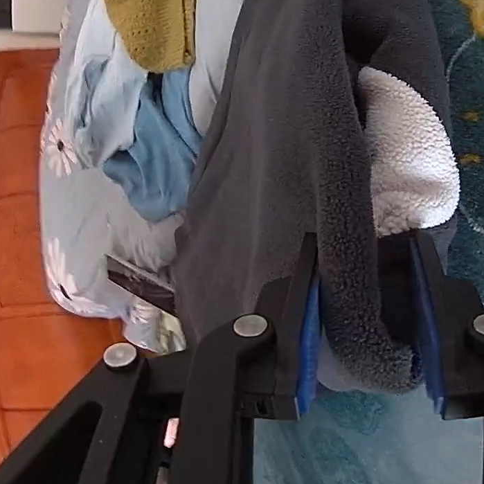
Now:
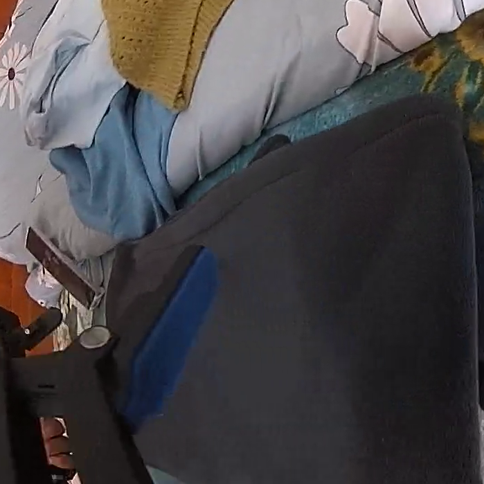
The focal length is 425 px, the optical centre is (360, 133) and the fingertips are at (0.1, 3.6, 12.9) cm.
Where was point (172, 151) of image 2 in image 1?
[192, 102]
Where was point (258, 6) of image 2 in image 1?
out of view
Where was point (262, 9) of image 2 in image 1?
out of view
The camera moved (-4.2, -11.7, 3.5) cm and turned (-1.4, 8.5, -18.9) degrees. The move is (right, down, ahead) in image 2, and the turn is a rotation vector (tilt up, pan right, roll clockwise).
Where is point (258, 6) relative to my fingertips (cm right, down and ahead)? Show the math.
Same point in image 1: out of view, so can't triangulate
Depth ≈ 28.3 cm
Right of the camera ≈ -7.2 cm
Down from the camera ≈ -9.0 cm
Offset = (right, down, depth) - fingertips = (-7.2, -9.0, 28.3) - (0.1, 3.6, 12.9) = (-7.3, -12.6, 15.4) cm
Between the fingers? no
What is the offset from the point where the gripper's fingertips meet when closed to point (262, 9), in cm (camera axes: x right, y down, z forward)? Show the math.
Same point in image 1: out of view, so can't triangulate
Depth ≈ 28.0 cm
Right of the camera ≈ -6.9 cm
Down from the camera ≈ -8.6 cm
Offset = (right, down, depth) - fingertips = (-6.9, -8.6, 28.0) - (0.1, 3.6, 12.9) = (-7.0, -12.2, 15.1) cm
Between the fingers? no
